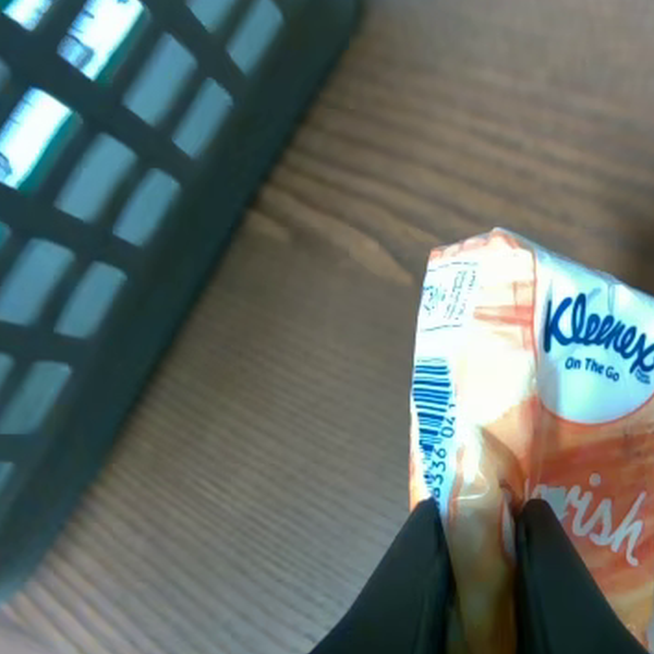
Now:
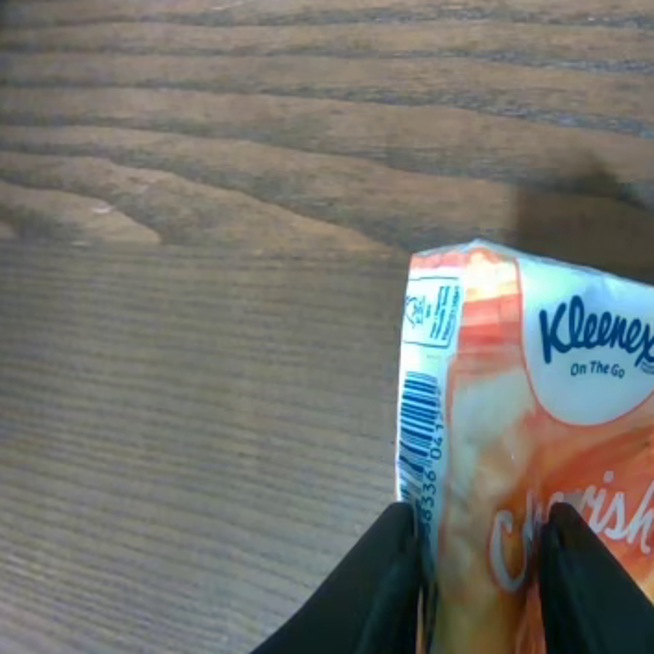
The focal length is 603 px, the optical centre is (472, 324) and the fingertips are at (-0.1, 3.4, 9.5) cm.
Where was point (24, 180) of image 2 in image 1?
[311, 202]
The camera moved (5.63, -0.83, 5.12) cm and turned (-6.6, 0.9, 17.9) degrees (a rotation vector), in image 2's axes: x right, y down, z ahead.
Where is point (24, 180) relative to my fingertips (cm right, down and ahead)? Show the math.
In image 1: (311, 202)
Lens distortion: small
With the camera's turn undone = (311, 202) rotated by (6.6, -0.9, -17.9) degrees = (255, 187)
Parallax in x = 255 - 24 = 231 px
Pixels from centre = 255 - 472 = -217 px
Depth = (focal length * move right - pixels from centre * move ahead) / parallax = (603 * 5.63 - (-217) * 5.12) / 231 = (3394.89 - (-1111.04)) / 231 = 4505.93 / 231 = 19.5 cm
Right of the camera ≈ -14.7 cm
Down from the camera ≈ -4.7 cm
From the fingertips = (right, down, depth) - fingertips = (-14.7, -4.7, 19.5) - (-0.1, 3.4, 9.5) = (-14.6, -8.1, 10.0) cm
Between the fingers? no
